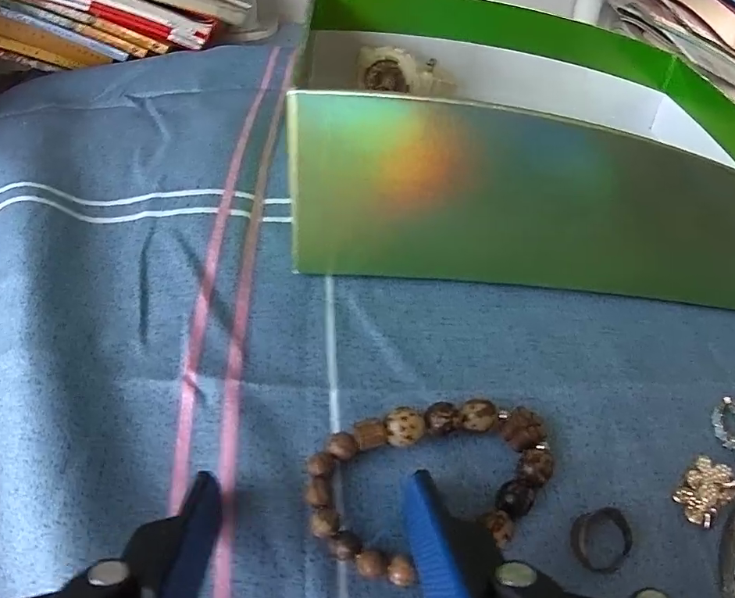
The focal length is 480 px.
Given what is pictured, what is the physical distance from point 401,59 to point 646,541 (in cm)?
24.9

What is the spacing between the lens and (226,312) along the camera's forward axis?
0.530 feet

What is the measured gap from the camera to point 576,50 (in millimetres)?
287

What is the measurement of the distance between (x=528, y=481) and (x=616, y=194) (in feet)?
0.324

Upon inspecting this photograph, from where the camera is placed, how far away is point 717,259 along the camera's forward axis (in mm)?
168

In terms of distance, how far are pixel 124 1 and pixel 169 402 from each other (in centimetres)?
33.9

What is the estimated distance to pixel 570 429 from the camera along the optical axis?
0.466 feet

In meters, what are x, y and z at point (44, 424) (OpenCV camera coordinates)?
(-0.100, 0.037, 0.121)

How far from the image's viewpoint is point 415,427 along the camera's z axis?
13.1 cm

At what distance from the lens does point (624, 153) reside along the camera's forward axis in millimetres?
135

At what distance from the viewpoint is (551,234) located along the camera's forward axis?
0.532ft

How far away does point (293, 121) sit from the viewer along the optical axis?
12.9 centimetres

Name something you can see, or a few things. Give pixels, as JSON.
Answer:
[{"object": "wooden bead bracelet", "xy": [426, 421]}]

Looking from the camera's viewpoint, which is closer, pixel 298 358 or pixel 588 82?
pixel 298 358

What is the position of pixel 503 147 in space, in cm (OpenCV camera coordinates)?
(4.1, -4.6, 13.7)

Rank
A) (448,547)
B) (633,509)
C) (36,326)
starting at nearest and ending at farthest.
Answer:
(448,547) → (633,509) → (36,326)

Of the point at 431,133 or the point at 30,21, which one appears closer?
the point at 431,133

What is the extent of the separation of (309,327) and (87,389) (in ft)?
0.253
